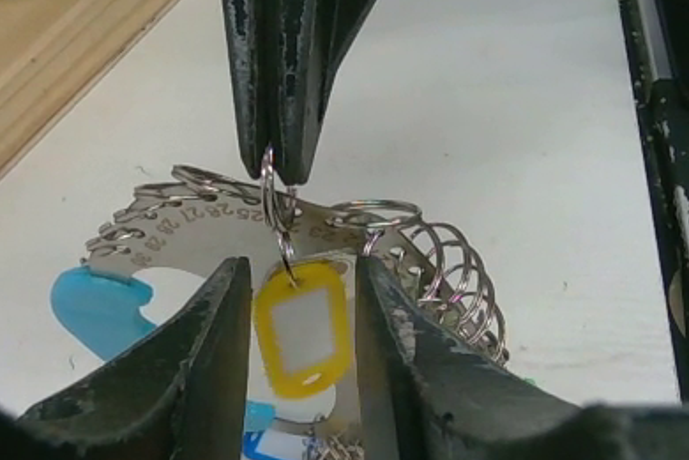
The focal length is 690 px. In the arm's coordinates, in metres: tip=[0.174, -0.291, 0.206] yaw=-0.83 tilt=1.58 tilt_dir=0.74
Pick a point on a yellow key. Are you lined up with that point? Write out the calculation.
Yellow key: pixel (299, 328)
Where the gripper would land, going straight down: (311, 290)
Error right in the picture ≈ -0.006 m
Error up in the picture ≈ -0.004 m
Picture right, in the arm's axes = (cos(yaw), sin(yaw)) = (cos(-0.83), sin(-0.83)) = (0.675, -0.738)
Picture up, in the arm's axes = (-sin(yaw), cos(yaw)) = (0.738, 0.675)
Move = error right × picture right + error up × picture up = -0.006 × (0.675, -0.738) + (-0.004) × (0.738, 0.675) = (-0.007, 0.002) m
New position = tip + move = (0.174, -0.291) + (-0.007, 0.002) = (0.167, -0.289) m
Distance to move = √((-0.007)² + 0.002²) = 0.007 m
Lined up (within 0.02 m)? 0.007 < 0.02, so yes
